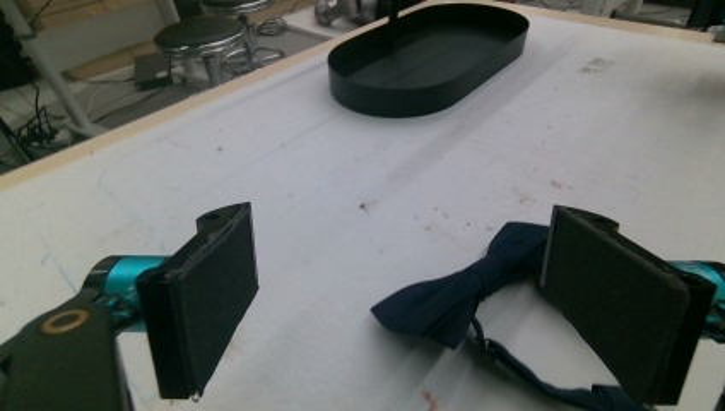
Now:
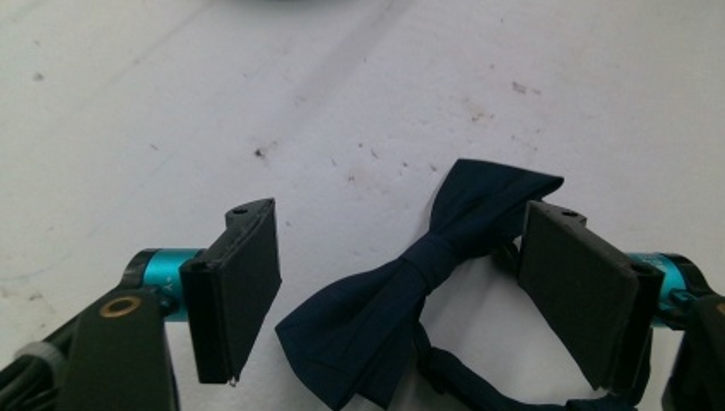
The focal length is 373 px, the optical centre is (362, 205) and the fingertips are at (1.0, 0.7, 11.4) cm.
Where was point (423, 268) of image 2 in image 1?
[481, 273]
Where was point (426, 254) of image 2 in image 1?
[484, 265]
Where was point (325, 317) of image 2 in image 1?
[409, 300]
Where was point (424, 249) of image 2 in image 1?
[483, 262]
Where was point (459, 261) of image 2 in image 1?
[507, 278]
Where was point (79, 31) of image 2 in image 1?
[248, 126]
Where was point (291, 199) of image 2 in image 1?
[384, 236]
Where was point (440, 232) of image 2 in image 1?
[494, 253]
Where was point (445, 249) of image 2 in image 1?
[497, 264]
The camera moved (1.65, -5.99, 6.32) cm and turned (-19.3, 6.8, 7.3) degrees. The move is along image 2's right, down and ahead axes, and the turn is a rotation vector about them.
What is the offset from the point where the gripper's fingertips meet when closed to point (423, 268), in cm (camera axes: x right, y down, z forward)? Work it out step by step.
Same point in image 1: (481, 273)
Lens distortion: small
Corrected for the turn = (481, 273) rotated by (19.3, -6.8, -7.3) degrees = (433, 134)
Parallax in y = 134 - 268 = -134 px
Pixels from centre = 134 - 205 = -71 px
Depth = (focal length * move down - pixels from centre * move ahead) / parallax = (373 * (-5.99) - (-71) * 6.32) / (-134) = (-2234.27 - (-448.72)) / (-134) = -1785.55 / (-134) = 13.3 cm
Right of the camera = (x - centre x) * depth / focal length = (423 - 362) * 13.3 / 373 = 2.2 cm
Down from the camera = (y - centre y) * depth / focal length = (268 - 205) * 13.3 / 373 = 2.2 cm
Offset = (right, down, depth) - fingertips = (2.2, 2.2, 13.3) - (1.0, 0.7, 11.4) = (1.2, 1.5, 1.9) cm
If I closed now, would that point be between the fingertips? no
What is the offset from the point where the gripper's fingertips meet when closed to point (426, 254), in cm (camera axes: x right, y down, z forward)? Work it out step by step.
Same point in image 1: (484, 265)
Lens distortion: small
Corrected for the turn = (484, 265) rotated by (19.3, -6.8, -7.3) degrees = (436, 125)
Parallax in y = 125 - 254 = -129 px
Pixels from centre = 125 - 205 = -80 px
Depth = (focal length * move down - pixels from centre * move ahead) / parallax = (373 * (-5.99) - (-80) * 6.32) / (-129) = (-2234.27 - (-505.6)) / (-129) = -1728.67 / (-129) = 13.4 cm
Right of the camera = (x - centre x) * depth / focal length = (426 - 362) * 13.4 / 373 = 2.3 cm
Down from the camera = (y - centre y) * depth / focal length = (254 - 205) * 13.4 / 373 = 1.8 cm
Offset = (right, down, depth) - fingertips = (2.3, 1.8, 13.4) - (1.0, 0.7, 11.4) = (1.3, 1.1, 2.0) cm
If I closed now, would that point be between the fingertips? no
